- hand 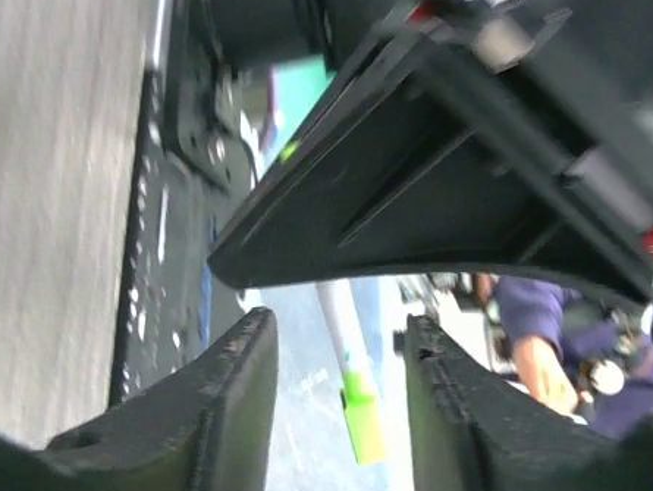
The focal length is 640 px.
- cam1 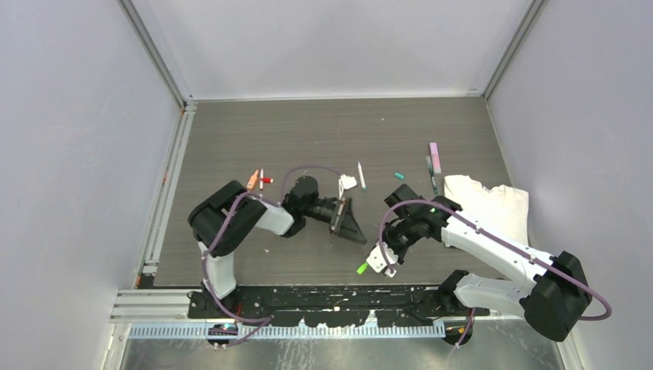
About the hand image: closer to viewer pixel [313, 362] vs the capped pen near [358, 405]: capped pen near [358, 405]
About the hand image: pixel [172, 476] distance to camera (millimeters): 65
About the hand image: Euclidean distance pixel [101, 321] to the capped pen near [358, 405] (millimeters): 119
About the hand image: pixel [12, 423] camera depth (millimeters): 210
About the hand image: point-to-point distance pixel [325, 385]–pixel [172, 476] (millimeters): 448
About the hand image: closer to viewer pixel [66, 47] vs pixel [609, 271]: pixel [609, 271]
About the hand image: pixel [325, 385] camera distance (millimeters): 504
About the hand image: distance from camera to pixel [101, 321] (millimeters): 260
